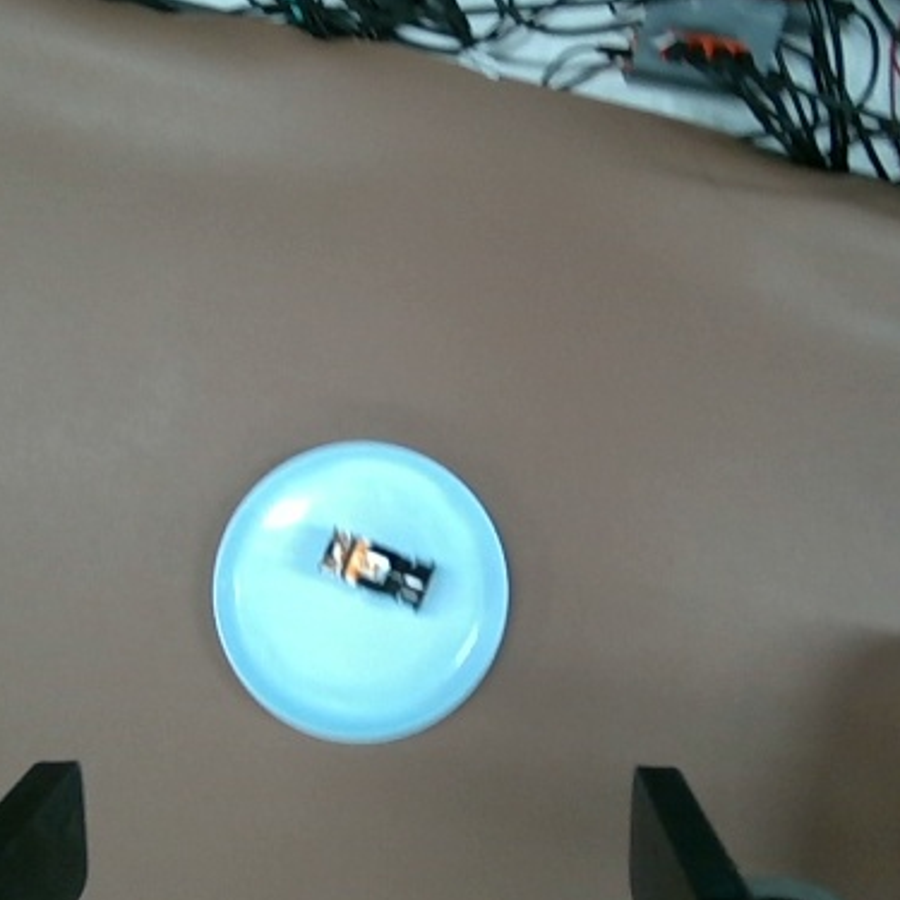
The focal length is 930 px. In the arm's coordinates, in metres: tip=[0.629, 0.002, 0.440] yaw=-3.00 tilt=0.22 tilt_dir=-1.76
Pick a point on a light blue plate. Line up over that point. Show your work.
Light blue plate: pixel (351, 666)
Where the gripper would land: (353, 645)
Error right in the image ~ -0.002 m
Error up in the image ~ -0.012 m
Image right, in the arm's axes = (cos(yaw), sin(yaw)) = (cos(-3.00), sin(-3.00)) = (-0.990, -0.141)
Image up, in the arm's axes = (-sin(yaw), cos(yaw)) = (0.141, -0.990)
Move = error right * image right + error up * image up = -0.002 * (-0.990, -0.141) + (-0.012) * (0.141, -0.990) = (0.000, 0.012) m
New position = tip + move = (0.629, 0.002) + (0.000, 0.012) = (0.629, 0.014) m
Distance to move = sqrt(0.000**2 + 0.012**2) = 0.012 m
Lined up before moving (within 0.02 m)? 0.012 < 0.02, so yes
